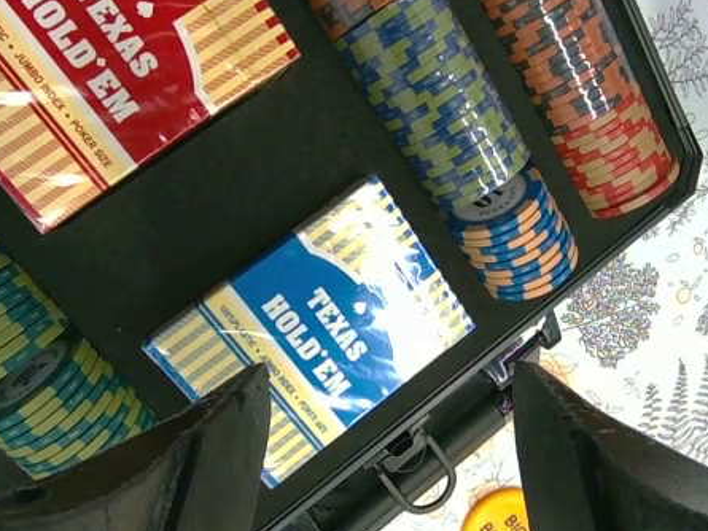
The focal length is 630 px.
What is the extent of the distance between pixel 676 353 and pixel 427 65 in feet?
0.747

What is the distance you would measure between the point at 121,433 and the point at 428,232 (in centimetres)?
11.7

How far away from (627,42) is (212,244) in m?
0.167

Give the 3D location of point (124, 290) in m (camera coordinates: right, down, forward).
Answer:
(-0.070, 0.008, 0.195)

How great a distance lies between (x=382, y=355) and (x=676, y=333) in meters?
0.198

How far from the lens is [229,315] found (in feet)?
0.642

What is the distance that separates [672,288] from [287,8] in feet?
0.786

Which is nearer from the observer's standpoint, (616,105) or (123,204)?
(123,204)

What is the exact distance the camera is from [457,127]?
0.198 metres

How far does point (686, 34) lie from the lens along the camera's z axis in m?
0.295

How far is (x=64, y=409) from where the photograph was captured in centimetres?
18.1

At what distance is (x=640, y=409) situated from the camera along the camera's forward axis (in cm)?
32.2

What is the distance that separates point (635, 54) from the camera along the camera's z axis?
0.229 metres

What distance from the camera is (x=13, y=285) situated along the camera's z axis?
0.180 meters

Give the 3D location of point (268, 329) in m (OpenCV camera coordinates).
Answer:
(-0.027, 0.021, 0.199)

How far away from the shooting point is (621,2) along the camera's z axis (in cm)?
22.6

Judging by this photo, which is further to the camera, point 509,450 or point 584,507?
point 509,450

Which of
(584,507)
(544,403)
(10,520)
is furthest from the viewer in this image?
(544,403)

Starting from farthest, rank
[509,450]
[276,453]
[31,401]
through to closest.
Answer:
1. [509,450]
2. [276,453]
3. [31,401]

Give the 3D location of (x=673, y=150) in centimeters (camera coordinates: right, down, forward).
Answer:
(12.7, -4.6, 24.1)

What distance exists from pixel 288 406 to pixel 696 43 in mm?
261

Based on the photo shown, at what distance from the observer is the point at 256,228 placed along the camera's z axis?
0.202m
